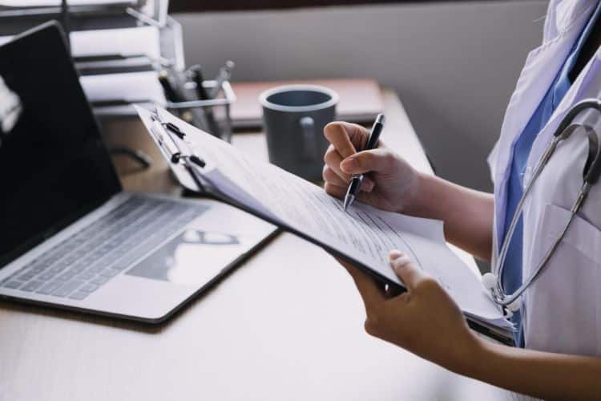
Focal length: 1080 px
Q1. Which is nearest the camera out of the gray mug and the binder?
A1. binder

Q2. What's the range from the camera to the pen holder, in m? No need to be exact.
A2. 1.14

Q3. i need the depth for the black pen at column 368, row 147
Give it in m. No need to be exact.
A3. 0.94

Q4. Is the document at column 332, row 220 more in the foreground than the spot at column 460, row 64?
A4. yes

Q5. Could you estimate how far the spot at column 179, row 288 is from the camera, in m? No need to be exact.
A5. 0.91

Q6. Is the spot at column 267, row 232 or is the spot at column 393, row 37 the farther one from the camera?
A6. spot at column 393, row 37

